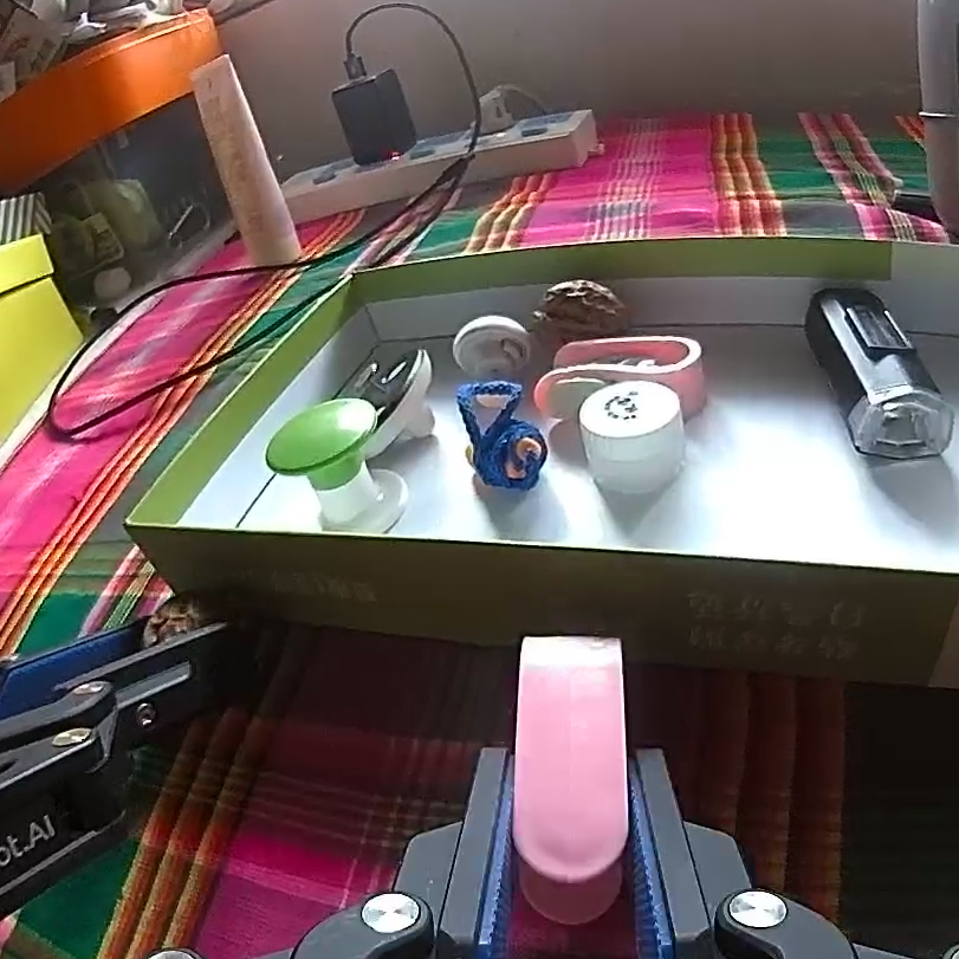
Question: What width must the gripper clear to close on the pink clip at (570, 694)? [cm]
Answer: 1.7 centimeters

